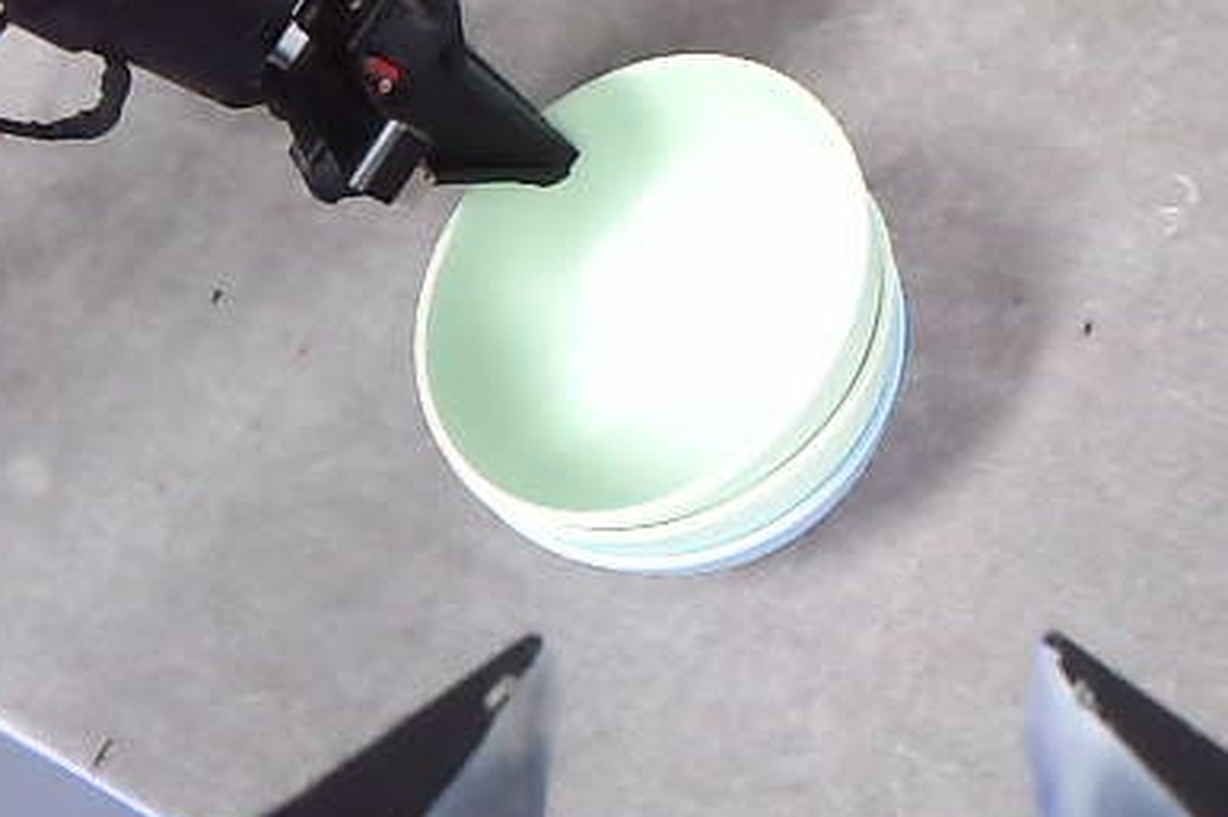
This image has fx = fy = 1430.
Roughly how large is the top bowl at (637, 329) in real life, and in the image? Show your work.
Physical span ≈ 13.6 cm
Edges: (469, 483), (831, 121)
Span in pixels = sqrt((831 - 469)^2 + (483 - 121)^2) = 512 px
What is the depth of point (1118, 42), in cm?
48.2
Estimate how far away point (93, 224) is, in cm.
52.8
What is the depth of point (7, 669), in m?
0.461
